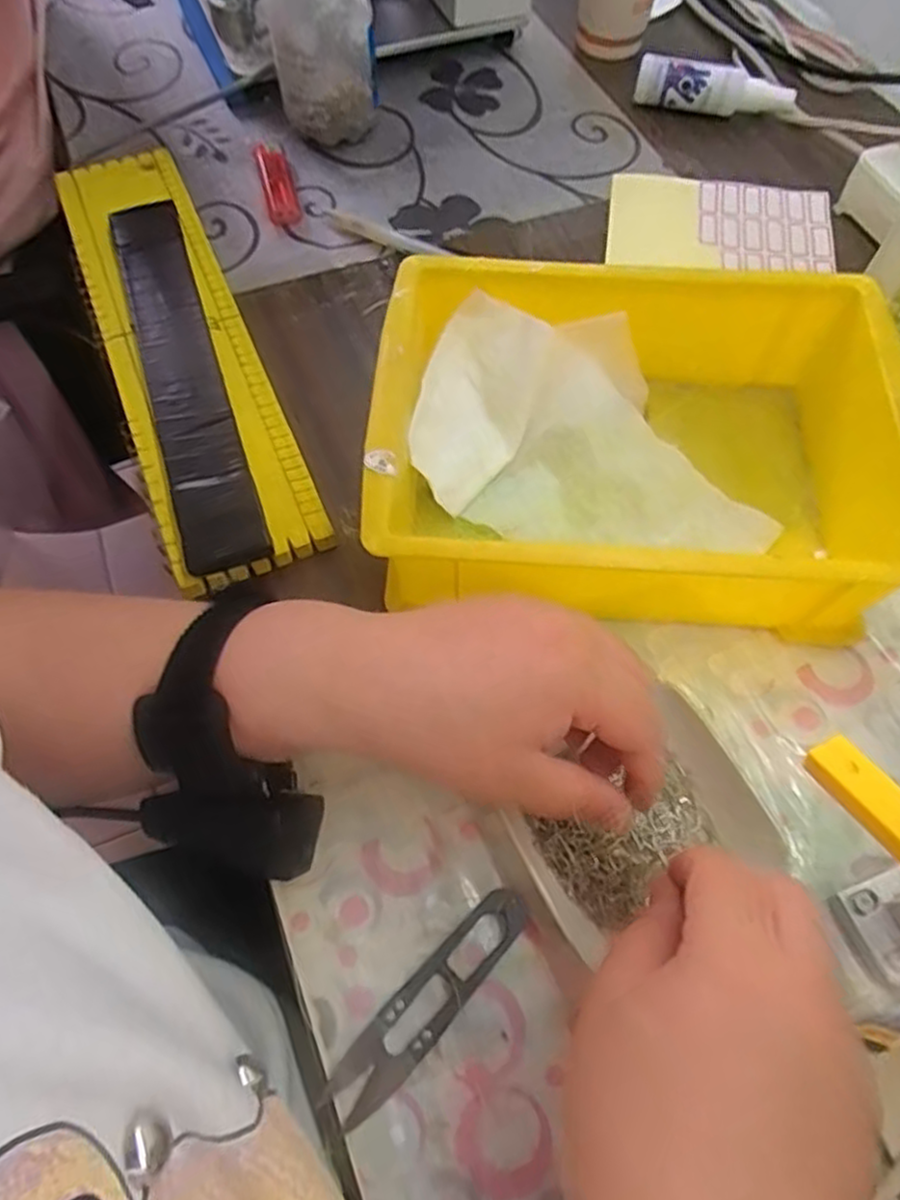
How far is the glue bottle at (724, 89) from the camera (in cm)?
52.5
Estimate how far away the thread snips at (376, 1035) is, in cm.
27.4
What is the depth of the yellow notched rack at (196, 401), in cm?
42.1
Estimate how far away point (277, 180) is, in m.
0.485
